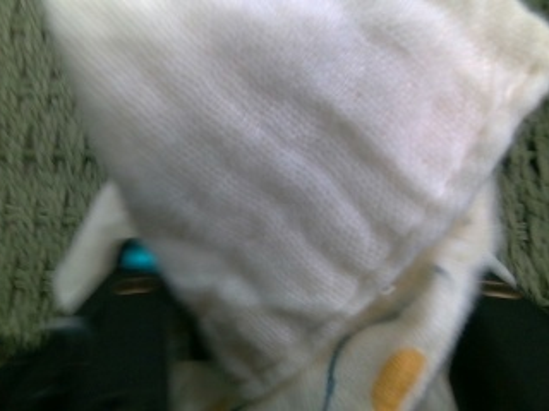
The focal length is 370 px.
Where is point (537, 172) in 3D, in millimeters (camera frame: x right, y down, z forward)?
(89, -11, 130)

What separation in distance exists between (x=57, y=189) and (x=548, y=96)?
0.561 ft

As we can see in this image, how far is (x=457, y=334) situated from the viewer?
6.8cm

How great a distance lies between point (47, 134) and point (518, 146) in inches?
6.38

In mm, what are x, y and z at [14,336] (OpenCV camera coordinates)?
(-82, 42, 113)

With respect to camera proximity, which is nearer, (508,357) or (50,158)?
(508,357)

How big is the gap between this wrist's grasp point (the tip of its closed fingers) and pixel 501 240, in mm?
72

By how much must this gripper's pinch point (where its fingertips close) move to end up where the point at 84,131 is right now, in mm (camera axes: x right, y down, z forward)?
(-69, -33, 11)

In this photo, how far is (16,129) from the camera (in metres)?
0.123

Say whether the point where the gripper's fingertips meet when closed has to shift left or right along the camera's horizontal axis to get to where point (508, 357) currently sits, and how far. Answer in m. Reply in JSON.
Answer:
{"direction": "right", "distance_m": 0.031}

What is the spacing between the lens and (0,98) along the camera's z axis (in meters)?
0.124

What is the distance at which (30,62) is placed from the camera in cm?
12.7

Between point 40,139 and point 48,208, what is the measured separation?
0.080 feet

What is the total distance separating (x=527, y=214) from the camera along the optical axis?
127 mm

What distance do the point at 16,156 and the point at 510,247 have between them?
0.168 meters

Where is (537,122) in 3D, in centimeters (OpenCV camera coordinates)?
(9.1, -2.9, 13.2)

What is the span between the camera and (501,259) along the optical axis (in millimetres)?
125

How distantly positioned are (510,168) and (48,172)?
0.514 feet

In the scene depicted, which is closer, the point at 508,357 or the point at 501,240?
the point at 508,357

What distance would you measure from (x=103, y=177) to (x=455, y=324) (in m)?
0.110

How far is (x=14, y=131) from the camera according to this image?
0.123 meters

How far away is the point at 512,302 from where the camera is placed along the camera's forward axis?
2.70 inches

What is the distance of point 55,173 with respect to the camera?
0.401 feet
